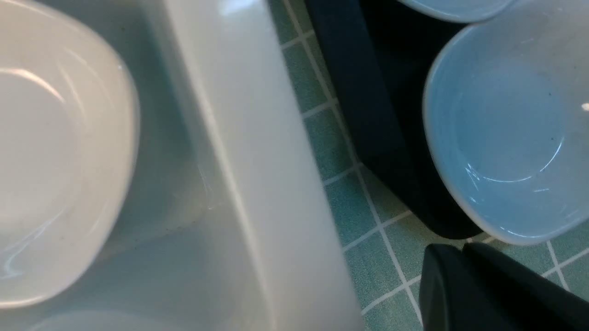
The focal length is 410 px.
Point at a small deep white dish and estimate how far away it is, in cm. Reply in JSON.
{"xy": [68, 99], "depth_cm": 19.6}
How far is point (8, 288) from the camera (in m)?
0.182
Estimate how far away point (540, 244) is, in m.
0.261
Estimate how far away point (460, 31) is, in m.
0.227
